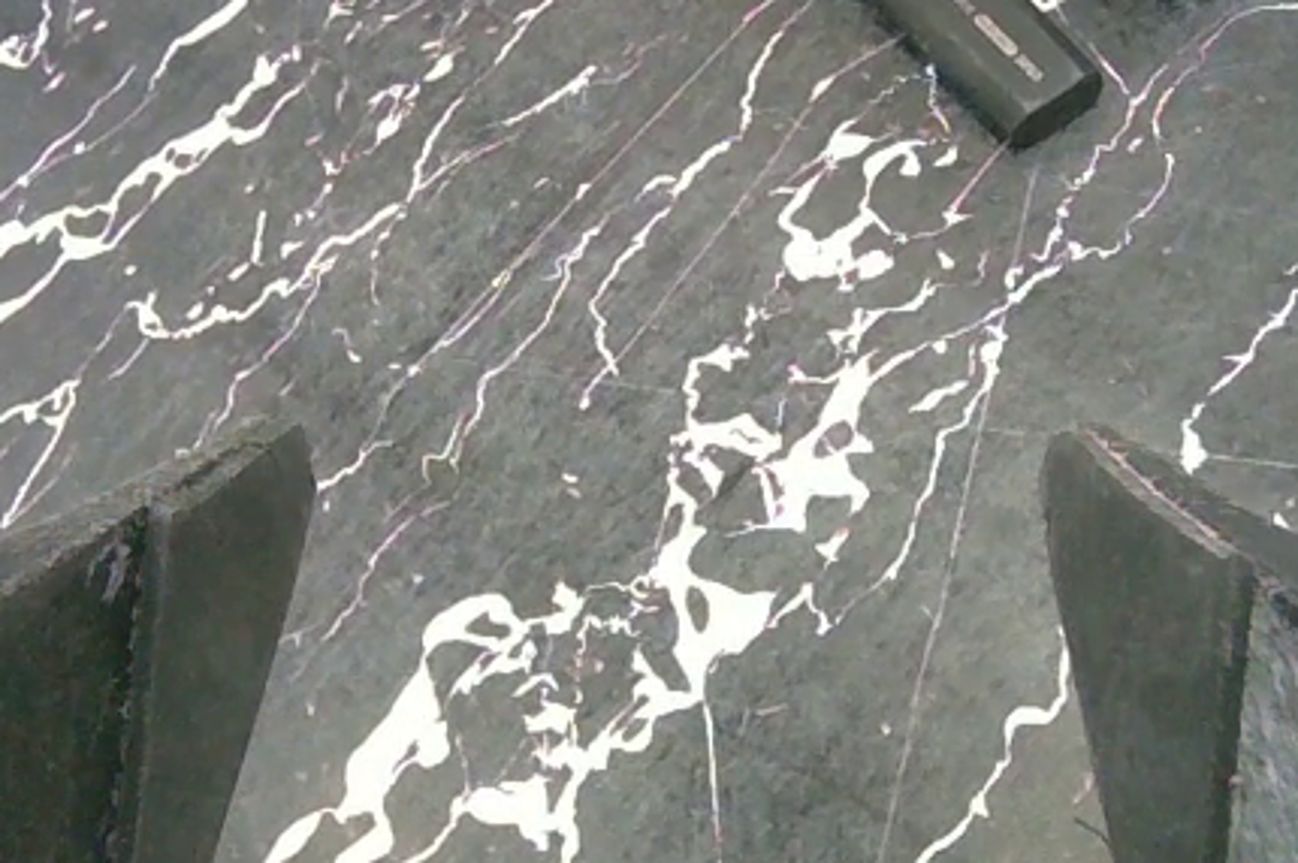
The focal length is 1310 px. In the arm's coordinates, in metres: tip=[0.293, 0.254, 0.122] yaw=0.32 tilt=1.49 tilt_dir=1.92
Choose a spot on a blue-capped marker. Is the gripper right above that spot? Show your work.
Blue-capped marker: pixel (1006, 61)
Spot straight below the gripper: (884, 717)
Error right in the image ≈ 0.042 m
Error up in the image ≈ 0.133 m
Image right, in the arm's axes = (cos(yaw), sin(yaw)) = (cos(0.32), sin(0.32)) = (0.949, 0.315)
Image up, in the arm's axes = (-sin(yaw), cos(yaw)) = (-0.315, 0.949)
Move = error right · image right + error up · image up = 0.042 · (0.949, 0.315) + 0.133 · (-0.315, 0.949) = (-0.002, 0.139) m
Goal = tip + move = (0.293, 0.254) + (-0.002, 0.139) = (0.291, 0.393) m
Length of the move = √((-0.002)² + 0.139²) = 0.139 m
Lined up (within 0.02 m)? 0.139 ≥ 0.02, so no
